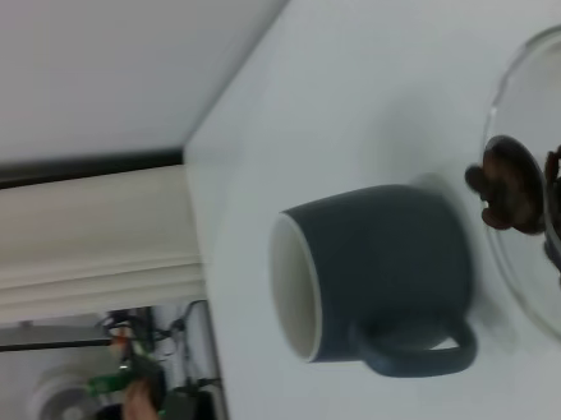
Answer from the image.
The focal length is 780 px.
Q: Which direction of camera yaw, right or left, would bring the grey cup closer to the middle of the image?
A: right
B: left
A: A
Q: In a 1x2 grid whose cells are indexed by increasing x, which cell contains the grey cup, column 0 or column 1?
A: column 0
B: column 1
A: B
